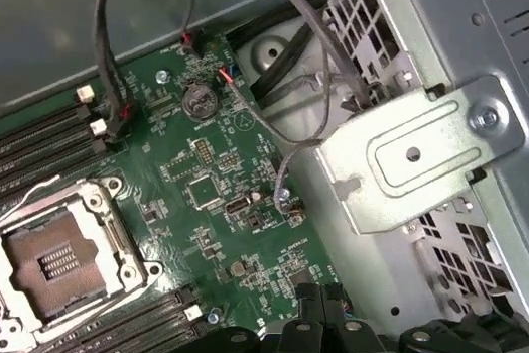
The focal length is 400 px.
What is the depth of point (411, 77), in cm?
17.4
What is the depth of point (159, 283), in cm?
23.3
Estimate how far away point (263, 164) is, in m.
0.241
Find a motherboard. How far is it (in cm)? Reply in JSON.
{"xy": [185, 182], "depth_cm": 23.7}
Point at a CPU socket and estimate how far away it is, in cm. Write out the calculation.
Pixel: (62, 262)
Opposite edges: (29, 205), (84, 321)
Size in the image = √((84 − 29)² + (321 − 205)²) = 128 px
Real size ≈ 7.4 cm
Depth = focal length × real size ÷ size in the image = 400 × 7.4 ÷ 128 = 23.1 cm
